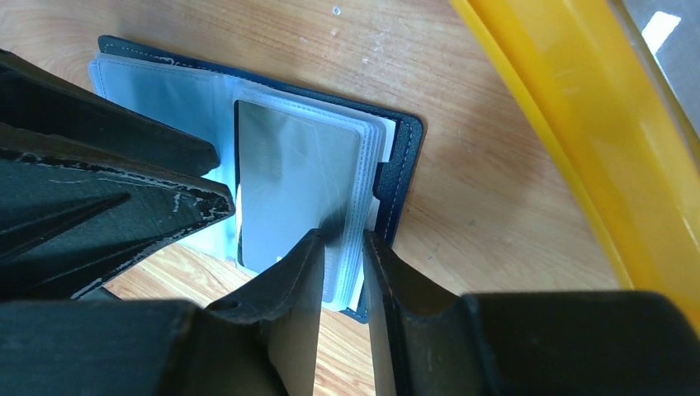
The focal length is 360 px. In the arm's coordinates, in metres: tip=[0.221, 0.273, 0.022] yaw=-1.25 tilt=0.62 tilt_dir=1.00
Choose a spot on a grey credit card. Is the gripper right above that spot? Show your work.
Grey credit card: at (297, 153)
Where the gripper would land: (335, 236)
Offset right in the picture: about -0.016 m
Offset up in the picture: about 0.035 m
Picture right, in the arm's axes = (cos(yaw), sin(yaw)) = (cos(-1.25), sin(-1.25)) = (0.315, -0.949)
Picture up, in the arm's axes = (-sin(yaw), cos(yaw)) = (0.949, 0.315)
Move = offset right * picture right + offset up * picture up = -0.016 * (0.315, -0.949) + 0.035 * (0.949, 0.315) = (0.028, 0.026) m
Target = tip + move = (0.221, 0.273) + (0.028, 0.026) = (0.249, 0.299) m
Distance to move = sqrt(0.028^2 + 0.026^2) = 0.038 m
Lined up (within 0.02 m)? 0.038 >= 0.02, so no
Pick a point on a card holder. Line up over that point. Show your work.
Card holder: at (390, 177)
Where the gripper would land: (335, 236)
Offset right in the picture: about 0.022 m
Offset up in the picture: about 0.028 m
Picture right, in the arm's axes = (cos(yaw), sin(yaw)) = (cos(-1.25), sin(-1.25)) = (0.315, -0.949)
Picture up, in the arm's axes = (-sin(yaw), cos(yaw)) = (0.949, 0.315)
Move = offset right * picture right + offset up * picture up = 0.022 * (0.315, -0.949) + 0.028 * (0.949, 0.315) = (0.034, -0.012) m
Target = tip + move = (0.221, 0.273) + (0.034, -0.012) = (0.255, 0.261) m
Distance to move = sqrt(0.034^2 + (-0.012)^2) = 0.036 m
Lined up to begin with (within 0.02 m)? 0.036 >= 0.02, so no
